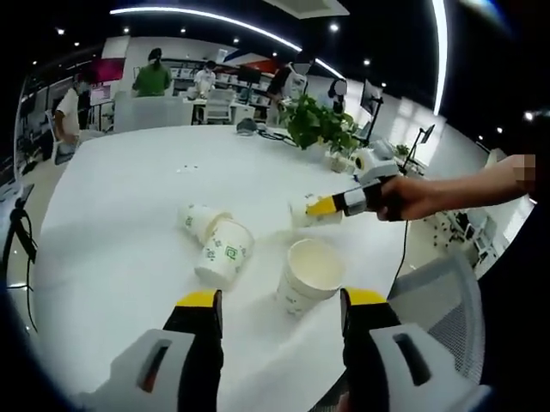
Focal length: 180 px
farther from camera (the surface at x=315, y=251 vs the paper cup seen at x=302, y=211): paper cup seen at x=302, y=211
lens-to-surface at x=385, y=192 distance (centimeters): 27.3
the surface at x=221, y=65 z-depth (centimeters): 372.9
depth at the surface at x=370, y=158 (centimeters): 28.4
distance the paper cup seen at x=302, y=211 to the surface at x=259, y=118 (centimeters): 544.6
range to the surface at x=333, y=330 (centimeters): 22.1
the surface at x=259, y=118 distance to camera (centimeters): 502.2
